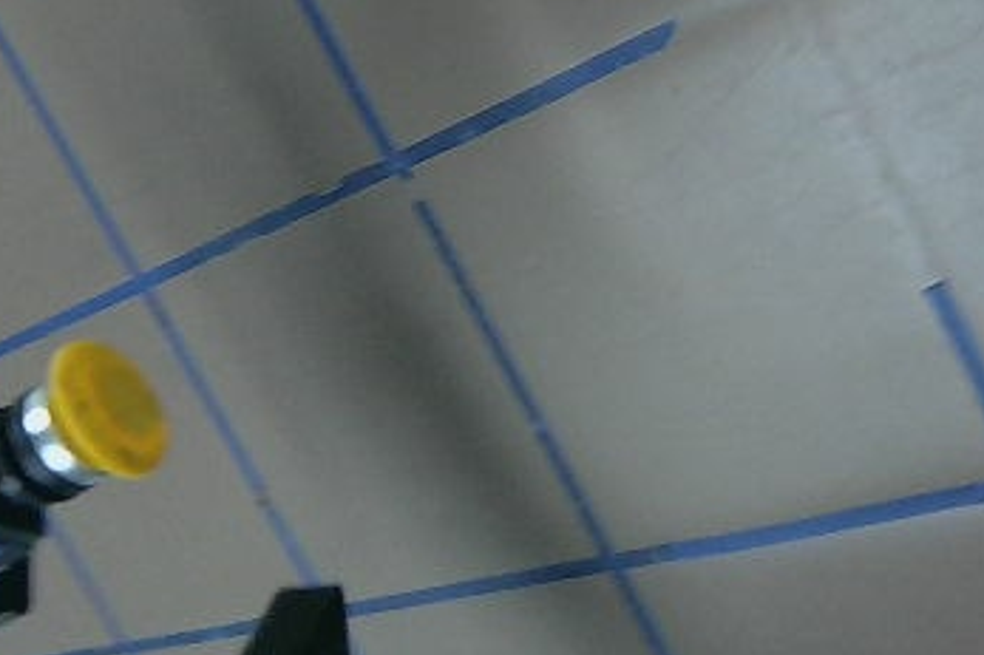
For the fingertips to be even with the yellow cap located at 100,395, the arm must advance 9.8 in.
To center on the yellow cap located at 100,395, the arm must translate left.
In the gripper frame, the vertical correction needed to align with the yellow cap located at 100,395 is 2.1 in down.
